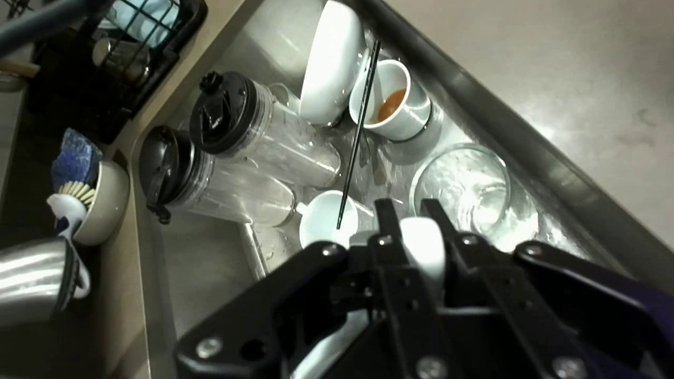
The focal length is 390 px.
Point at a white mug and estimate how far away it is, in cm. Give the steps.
Location: (398, 128)
Edge pixels: (391, 139), (408, 69)
Apparent size = √((408 - 391)² + (139 - 69)²) = 72 px
True size ≈ 8.5 cm
Distance from the camera = focal length · true size / apparent size = 390 · 8.5 / 72 = 46.0 cm
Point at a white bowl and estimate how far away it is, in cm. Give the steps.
Location: (338, 54)
Edge pixels: (308, 58), (362, 72)
Apparent size = √((362 - 308)² + (72 - 58)²) = 56 px
True size ≈ 7.1 cm
Distance from the camera = focal length · true size / apparent size = 390 · 7.1 / 56 = 49.4 cm
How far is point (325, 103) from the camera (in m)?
0.482
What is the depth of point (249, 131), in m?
0.404
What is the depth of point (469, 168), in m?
0.331
